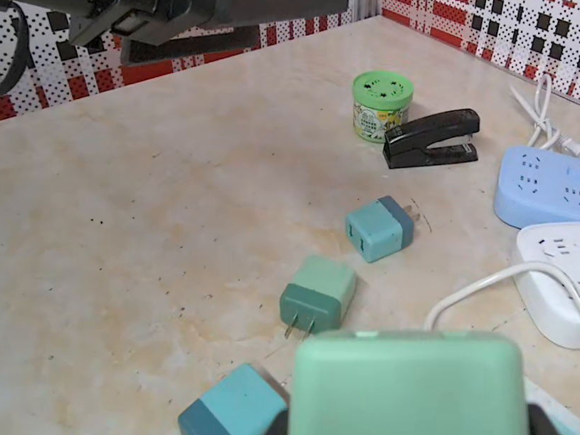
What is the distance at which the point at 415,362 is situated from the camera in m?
0.077

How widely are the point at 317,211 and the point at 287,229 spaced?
33 millimetres

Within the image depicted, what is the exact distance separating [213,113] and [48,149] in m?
0.161

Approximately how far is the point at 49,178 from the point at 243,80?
0.807 feet

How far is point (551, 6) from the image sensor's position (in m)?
0.602

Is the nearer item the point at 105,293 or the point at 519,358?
the point at 519,358

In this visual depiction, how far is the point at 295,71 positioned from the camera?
0.653m

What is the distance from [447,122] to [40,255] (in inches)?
14.44

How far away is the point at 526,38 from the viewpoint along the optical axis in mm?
657

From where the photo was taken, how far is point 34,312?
1.269ft

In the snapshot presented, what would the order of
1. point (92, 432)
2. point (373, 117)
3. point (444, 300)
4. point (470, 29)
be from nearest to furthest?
1. point (92, 432)
2. point (444, 300)
3. point (373, 117)
4. point (470, 29)

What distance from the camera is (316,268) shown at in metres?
0.363

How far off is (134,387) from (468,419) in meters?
0.297

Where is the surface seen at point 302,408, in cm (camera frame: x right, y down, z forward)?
(0.3, 2.8, 8.2)

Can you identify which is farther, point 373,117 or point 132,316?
point 373,117

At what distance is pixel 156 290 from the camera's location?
394mm

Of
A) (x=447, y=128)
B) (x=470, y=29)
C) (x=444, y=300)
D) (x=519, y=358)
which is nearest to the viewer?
(x=519, y=358)

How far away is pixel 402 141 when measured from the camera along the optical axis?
468 mm

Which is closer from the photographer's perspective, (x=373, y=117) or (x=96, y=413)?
(x=96, y=413)

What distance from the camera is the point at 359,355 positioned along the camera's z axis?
0.263 ft

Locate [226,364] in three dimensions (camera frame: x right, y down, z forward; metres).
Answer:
(-0.036, 0.089, 0.343)

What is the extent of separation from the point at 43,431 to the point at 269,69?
1.519 feet

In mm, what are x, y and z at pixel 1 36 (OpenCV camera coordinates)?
(-305, -190, 596)
